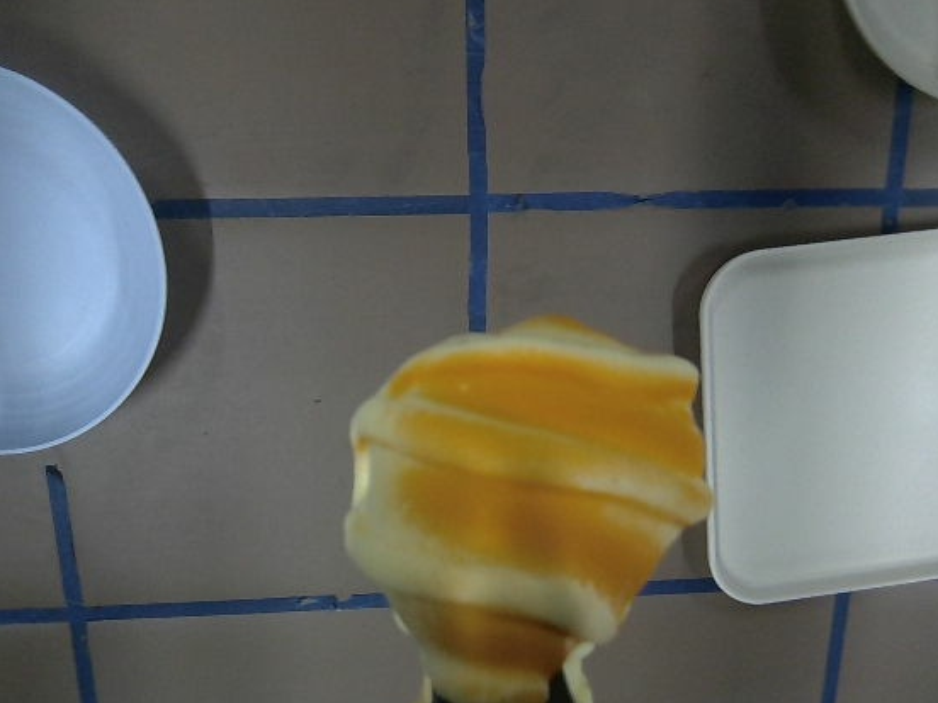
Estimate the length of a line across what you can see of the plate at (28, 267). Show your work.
Actual size ≈ 19.2 cm
Edge pixels: (26, 78), (26, 450)
Size in the image = 450 − 78 = 372 px
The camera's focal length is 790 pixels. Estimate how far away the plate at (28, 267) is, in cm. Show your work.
Distance from the camera = focal length × actual size ÷ size in the image = 790 × 19.2 ÷ 372 = 40.8 cm
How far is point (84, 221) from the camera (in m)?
0.419
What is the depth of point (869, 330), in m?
0.465
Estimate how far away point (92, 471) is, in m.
0.457
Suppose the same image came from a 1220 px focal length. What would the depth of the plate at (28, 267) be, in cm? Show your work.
Distance from the camera = focal length × actual size ÷ size in the image = 1220 × 19.2 ÷ 372 = 63.0 cm
